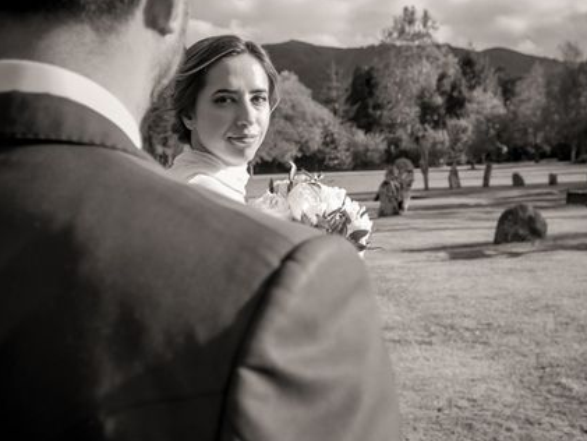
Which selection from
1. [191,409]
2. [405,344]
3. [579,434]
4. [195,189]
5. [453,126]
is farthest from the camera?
[453,126]

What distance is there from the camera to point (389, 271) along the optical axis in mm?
14967

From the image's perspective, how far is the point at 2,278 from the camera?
1.05 m

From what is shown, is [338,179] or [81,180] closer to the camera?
[81,180]

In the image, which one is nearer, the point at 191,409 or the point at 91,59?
the point at 191,409

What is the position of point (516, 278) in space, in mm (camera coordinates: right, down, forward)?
(4206, 1092, 13018)

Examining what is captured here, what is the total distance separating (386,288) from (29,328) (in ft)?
40.4

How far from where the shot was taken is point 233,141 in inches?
155

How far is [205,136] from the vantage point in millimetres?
3977

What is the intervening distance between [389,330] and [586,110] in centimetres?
4740

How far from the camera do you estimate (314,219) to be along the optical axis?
3.89m

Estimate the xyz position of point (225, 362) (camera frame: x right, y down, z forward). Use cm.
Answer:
(-9, 20, 98)

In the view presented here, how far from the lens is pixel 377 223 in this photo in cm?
2592

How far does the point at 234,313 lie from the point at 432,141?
156 ft

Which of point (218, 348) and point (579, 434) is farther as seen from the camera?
point (579, 434)

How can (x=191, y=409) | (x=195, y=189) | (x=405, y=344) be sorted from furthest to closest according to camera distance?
(x=405, y=344) → (x=195, y=189) → (x=191, y=409)

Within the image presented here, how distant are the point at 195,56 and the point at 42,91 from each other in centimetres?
292

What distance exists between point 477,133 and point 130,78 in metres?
52.3

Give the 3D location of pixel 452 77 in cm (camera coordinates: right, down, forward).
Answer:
(1242, -1117, 5398)

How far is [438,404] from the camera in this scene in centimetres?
678

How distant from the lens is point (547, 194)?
35105mm

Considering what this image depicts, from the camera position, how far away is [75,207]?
3.56 feet

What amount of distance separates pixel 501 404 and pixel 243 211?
241 inches
